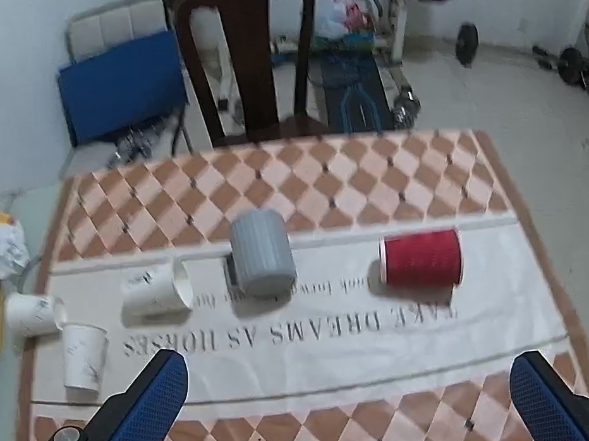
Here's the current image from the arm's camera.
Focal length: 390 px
- Moving rightward in the image from the grey mug, is the gripper heading away from or toward the red ribbed cup at (x=422, y=258)? Return JSON.
- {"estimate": "toward"}
- For a viewer looking at a mirror reflection of this photo, which item sits on the left-hand side, the red ribbed cup at (x=422, y=258) or the white paper cup at (x=157, y=292)? Return JSON.
- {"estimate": "the red ribbed cup"}
- If you stood behind the lens, would the white paper cup at (x=157, y=292) be on your right compared to the grey mug? Return JSON.
- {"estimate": "no"}
